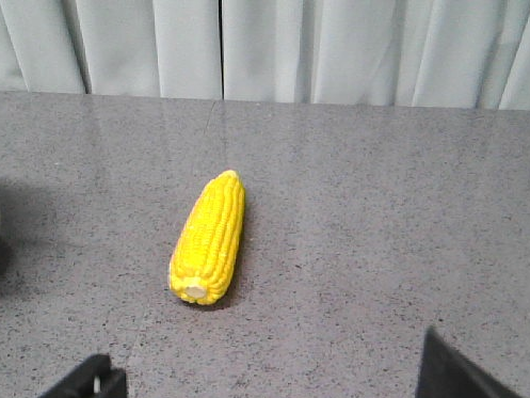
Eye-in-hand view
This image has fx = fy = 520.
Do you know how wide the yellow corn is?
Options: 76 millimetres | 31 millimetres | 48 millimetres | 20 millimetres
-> 48 millimetres
